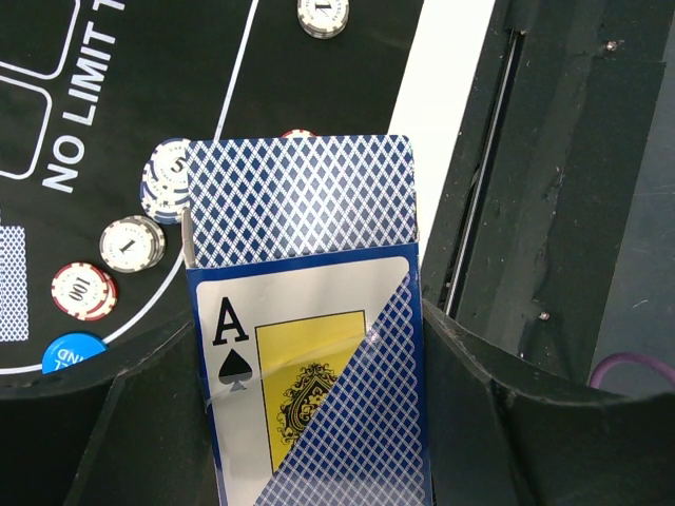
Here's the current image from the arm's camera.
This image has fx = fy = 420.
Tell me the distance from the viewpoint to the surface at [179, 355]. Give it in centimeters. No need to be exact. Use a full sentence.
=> In camera coordinates, the surface at [179, 355] has a depth of 10 cm.
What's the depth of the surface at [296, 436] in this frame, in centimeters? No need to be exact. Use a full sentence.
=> The distance from the camera to the surface at [296, 436] comes out to 12 cm.
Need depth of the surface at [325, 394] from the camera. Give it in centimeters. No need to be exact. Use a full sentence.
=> The range from the camera to the surface at [325, 394] is 12 cm.
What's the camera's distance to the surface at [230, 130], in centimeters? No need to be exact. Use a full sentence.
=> The surface at [230, 130] lies at roughly 33 cm from the camera.
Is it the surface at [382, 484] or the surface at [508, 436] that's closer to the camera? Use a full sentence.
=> Measured from the camera, the closer of the surface at [382, 484] and the surface at [508, 436] is the surface at [508, 436].
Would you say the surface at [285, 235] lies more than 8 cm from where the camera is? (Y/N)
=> Y
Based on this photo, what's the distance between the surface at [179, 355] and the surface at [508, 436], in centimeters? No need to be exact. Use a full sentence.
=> From the surface at [179, 355] to the surface at [508, 436] it is 7 cm.
